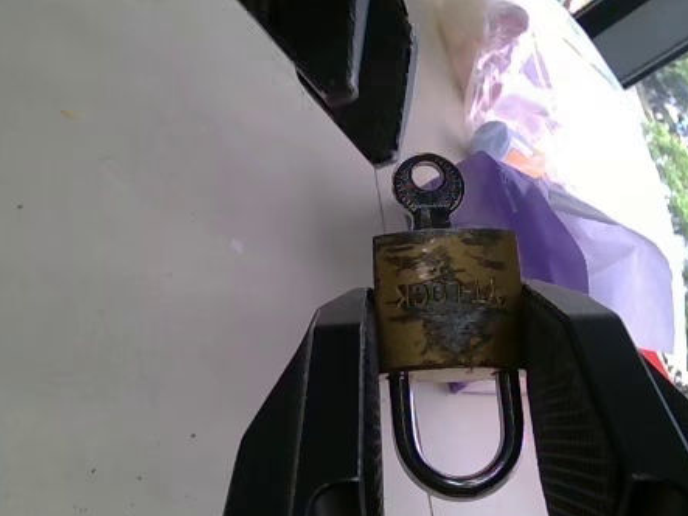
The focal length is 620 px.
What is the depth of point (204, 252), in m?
0.245
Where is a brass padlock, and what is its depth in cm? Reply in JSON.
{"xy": [449, 285], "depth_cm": 9.8}
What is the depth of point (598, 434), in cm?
6.3
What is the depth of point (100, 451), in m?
0.183
